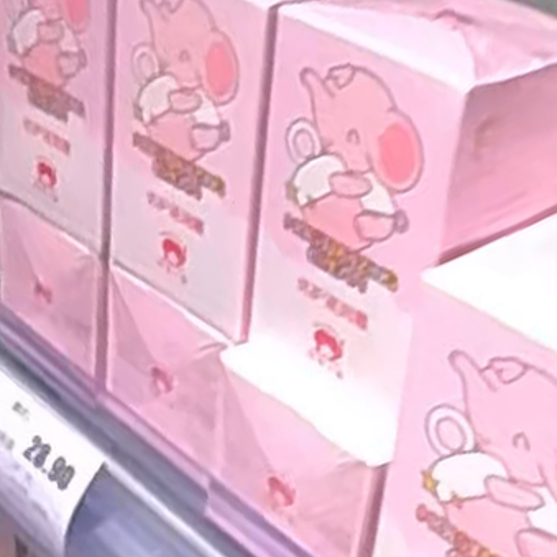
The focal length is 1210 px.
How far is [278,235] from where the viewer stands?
281 millimetres

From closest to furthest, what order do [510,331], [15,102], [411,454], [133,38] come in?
[510,331]
[411,454]
[133,38]
[15,102]

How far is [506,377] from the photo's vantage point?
235 mm

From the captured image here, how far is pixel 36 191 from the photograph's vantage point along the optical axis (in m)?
0.350

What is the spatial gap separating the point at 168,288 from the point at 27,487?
0.093 metres

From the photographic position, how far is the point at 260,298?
0.294m

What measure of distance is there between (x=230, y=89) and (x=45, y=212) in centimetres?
9.4

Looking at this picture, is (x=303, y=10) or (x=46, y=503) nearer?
(x=303, y=10)

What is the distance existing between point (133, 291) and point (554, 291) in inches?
5.11

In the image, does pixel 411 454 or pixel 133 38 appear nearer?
pixel 411 454

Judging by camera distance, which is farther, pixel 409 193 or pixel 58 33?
pixel 58 33

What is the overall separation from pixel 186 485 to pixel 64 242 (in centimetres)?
7.8

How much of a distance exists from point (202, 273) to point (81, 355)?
7.1 centimetres

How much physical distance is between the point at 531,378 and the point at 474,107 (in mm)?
54

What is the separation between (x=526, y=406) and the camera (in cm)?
23.4

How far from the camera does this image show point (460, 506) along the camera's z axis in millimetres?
255

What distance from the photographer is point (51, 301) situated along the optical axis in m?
0.362

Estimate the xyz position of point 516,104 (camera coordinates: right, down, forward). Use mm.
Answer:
(48, -35, 245)

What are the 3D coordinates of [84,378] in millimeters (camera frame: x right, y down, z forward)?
(-58, 30, 363)

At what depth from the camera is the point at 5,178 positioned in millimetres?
362

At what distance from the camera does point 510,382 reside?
0.772ft

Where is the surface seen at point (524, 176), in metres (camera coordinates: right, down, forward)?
(0.053, -0.022, 0.259)

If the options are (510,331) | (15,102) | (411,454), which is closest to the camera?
(510,331)
